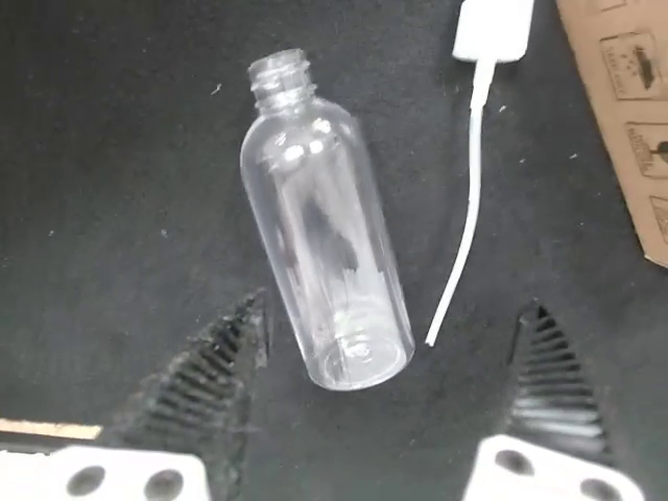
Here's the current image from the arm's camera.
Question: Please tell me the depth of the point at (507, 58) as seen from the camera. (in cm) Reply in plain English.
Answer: In this image, the depth of the point at (507, 58) is roughly 16.9 centimetres.

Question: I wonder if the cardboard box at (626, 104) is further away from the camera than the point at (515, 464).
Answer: Yes

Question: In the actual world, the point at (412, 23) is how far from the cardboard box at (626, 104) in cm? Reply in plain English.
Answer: Going straight from the point at (412, 23) to the cardboard box at (626, 104) covers 8.3 centimetres.

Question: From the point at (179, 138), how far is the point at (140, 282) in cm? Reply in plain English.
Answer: The actual distance between the point at (179, 138) and the point at (140, 282) is close to 5.8 centimetres.

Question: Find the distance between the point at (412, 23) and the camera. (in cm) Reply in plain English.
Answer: The depth of the point at (412, 23) is 17.6 centimetres.

